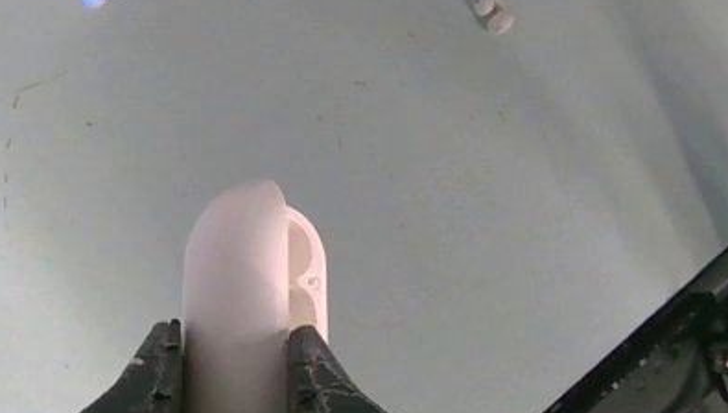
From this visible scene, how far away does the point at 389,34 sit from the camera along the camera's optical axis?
0.474 m

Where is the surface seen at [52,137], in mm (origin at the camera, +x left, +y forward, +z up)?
(143, 350, 32)

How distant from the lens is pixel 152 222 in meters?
0.377

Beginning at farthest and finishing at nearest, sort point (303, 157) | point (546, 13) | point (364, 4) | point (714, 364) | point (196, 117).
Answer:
point (714, 364) > point (546, 13) > point (364, 4) > point (303, 157) > point (196, 117)

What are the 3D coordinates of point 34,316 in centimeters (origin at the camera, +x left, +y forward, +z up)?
(14.9, 34.0, -4.9)

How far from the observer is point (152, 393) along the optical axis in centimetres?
9.9

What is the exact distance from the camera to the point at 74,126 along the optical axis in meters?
0.357

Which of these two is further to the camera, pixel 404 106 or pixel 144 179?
pixel 404 106

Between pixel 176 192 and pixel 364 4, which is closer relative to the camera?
pixel 176 192

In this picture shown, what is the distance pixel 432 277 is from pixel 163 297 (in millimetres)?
171

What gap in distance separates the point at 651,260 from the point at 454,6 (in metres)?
0.244

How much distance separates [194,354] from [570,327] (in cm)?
45.9

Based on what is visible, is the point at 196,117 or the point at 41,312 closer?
the point at 41,312

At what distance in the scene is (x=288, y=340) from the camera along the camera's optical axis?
0.130 meters

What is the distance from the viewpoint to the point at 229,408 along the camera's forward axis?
0.099 metres

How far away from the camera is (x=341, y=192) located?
1.464 feet

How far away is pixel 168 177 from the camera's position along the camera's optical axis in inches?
15.13

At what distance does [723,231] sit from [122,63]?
0.494m

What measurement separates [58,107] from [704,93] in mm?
504

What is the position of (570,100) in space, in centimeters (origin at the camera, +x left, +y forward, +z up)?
(-13.6, 56.4, 7.1)

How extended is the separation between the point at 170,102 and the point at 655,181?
0.381 meters

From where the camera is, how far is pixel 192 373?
0.124m

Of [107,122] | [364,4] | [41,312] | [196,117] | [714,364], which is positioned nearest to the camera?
[41,312]
